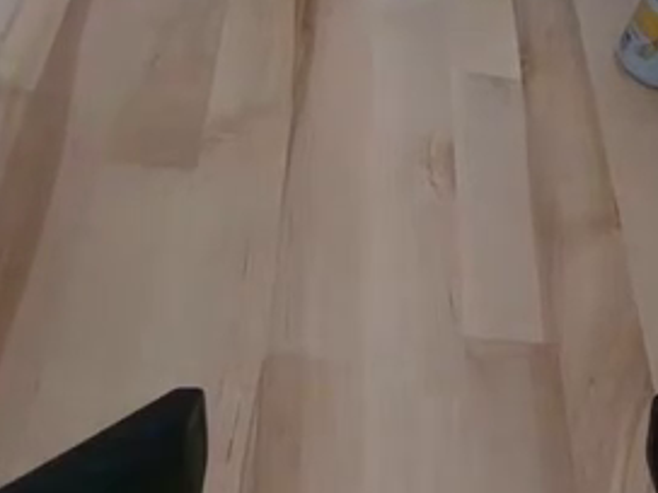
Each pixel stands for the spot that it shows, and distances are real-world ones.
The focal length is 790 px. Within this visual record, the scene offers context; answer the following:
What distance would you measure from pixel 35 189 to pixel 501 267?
0.235 m

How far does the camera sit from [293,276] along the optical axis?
0.379m

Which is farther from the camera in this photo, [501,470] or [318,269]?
[318,269]

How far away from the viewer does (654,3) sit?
46.6cm

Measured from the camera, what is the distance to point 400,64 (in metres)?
0.483

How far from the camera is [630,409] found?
1.155ft

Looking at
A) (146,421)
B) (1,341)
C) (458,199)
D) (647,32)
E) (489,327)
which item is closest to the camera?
(146,421)

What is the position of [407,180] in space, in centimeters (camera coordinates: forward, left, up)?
(42.5, -4.3, 3.5)

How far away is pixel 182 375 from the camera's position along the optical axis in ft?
1.121

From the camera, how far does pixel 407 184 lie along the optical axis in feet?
1.389

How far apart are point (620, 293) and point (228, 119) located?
0.750 ft

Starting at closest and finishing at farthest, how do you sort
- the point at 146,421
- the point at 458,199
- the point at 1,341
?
the point at 146,421
the point at 1,341
the point at 458,199

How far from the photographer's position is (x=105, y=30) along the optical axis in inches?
18.59

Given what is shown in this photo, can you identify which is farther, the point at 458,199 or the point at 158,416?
the point at 458,199

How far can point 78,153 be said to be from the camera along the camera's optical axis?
413mm

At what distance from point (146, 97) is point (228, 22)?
0.267 feet

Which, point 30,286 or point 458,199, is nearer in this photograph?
point 30,286

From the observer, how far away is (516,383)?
0.355m

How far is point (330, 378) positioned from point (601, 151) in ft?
0.735

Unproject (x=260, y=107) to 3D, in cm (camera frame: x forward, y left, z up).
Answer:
(44.7, 3.7, 7.7)

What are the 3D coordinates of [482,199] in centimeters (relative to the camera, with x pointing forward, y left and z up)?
(42.2, -8.4, 2.5)

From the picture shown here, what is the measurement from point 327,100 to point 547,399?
0.212 m

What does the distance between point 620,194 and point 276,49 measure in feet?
0.715
